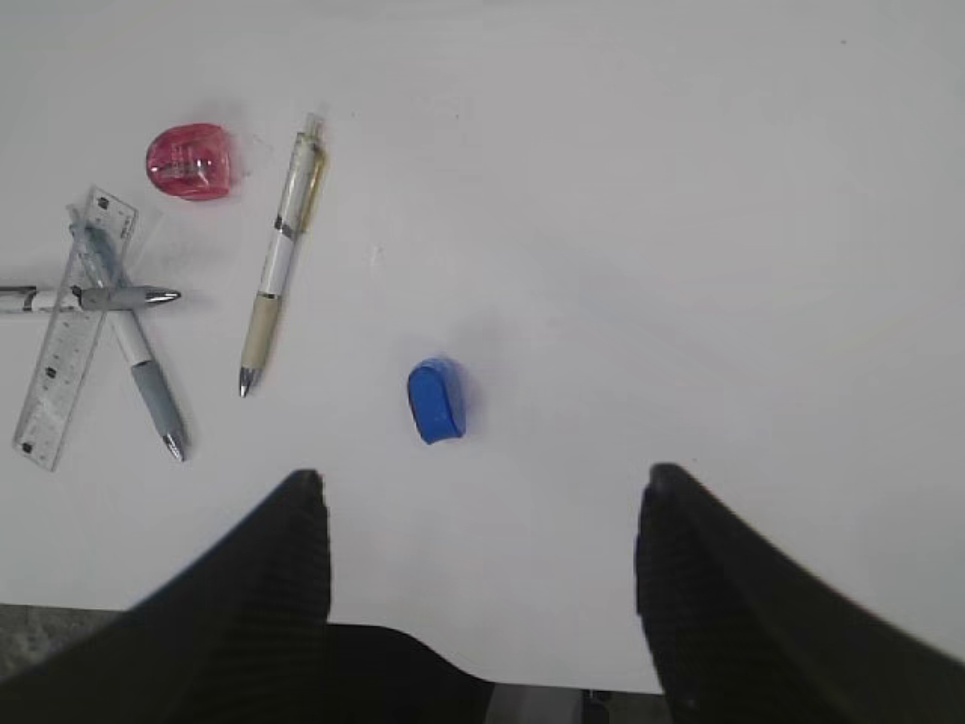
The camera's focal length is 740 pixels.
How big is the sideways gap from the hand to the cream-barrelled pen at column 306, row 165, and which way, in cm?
Best guess: 8.2 centimetres to the left.
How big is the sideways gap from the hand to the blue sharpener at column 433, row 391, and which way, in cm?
Best guess: 1.7 centimetres to the left.
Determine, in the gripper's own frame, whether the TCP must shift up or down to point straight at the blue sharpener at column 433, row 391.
The gripper should go down.
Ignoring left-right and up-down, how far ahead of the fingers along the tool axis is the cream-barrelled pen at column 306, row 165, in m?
0.280 metres ahead.
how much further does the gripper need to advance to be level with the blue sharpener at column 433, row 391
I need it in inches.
About 7.8 inches, forward only.
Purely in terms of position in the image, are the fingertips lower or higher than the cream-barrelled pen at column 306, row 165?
The fingertips are lower in the image.
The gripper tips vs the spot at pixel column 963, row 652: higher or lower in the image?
The gripper tips are higher in the image.
